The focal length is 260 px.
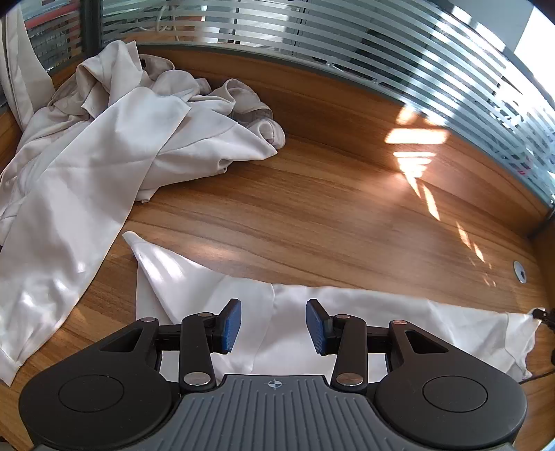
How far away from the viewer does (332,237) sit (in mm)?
334

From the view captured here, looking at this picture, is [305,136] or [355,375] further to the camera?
[305,136]

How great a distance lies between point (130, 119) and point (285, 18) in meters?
0.267

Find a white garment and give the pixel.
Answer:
[364, 312]

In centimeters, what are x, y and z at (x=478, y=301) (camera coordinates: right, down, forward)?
(34.1, 10.2, 32.9)

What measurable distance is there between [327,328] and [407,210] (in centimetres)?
38.0

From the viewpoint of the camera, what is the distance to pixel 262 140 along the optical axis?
0.339 meters

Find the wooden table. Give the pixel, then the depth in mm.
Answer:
(312, 207), 356 mm

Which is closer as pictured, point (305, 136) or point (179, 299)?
point (179, 299)

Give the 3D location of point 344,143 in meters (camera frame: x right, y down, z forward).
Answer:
(0.129, -0.176, 0.444)

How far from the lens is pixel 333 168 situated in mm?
417

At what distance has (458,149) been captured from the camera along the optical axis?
38.9cm

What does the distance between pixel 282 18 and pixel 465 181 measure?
0.474m

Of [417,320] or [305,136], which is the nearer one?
[417,320]

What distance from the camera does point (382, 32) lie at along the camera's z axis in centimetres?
27.1

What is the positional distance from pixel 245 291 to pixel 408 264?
237mm

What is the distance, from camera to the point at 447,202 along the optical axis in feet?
1.493

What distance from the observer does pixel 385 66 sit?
0.316 metres

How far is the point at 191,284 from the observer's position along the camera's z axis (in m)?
0.239
